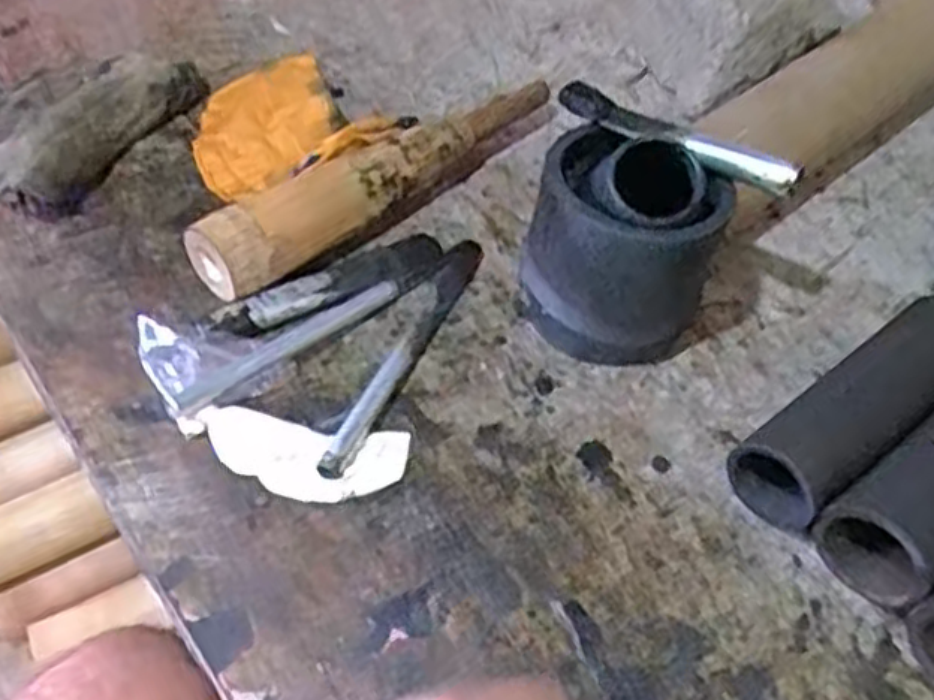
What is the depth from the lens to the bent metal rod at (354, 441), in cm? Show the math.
Opposite edges: (210, 443), (483, 254)
Physical size across the line of sight ≈ 18.9 cm
Size in the image = √((483 − 210)² + (443 − 254)²) = 332 px
Focal length ≈ 950 px
Distance = focal length × physical size / size in the image = 950 × 18.9 / 332 = 54.1 cm
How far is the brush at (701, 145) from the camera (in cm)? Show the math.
Opposite edges: (559, 92), (797, 184)
Physical size across the line of sight ≈ 14.1 cm
Size in the image = √((797 − 559)² + (184 − 92)²) = 255 px
Distance = focal length × physical size / size in the image = 950 × 14.1 / 255 = 52.5 cm
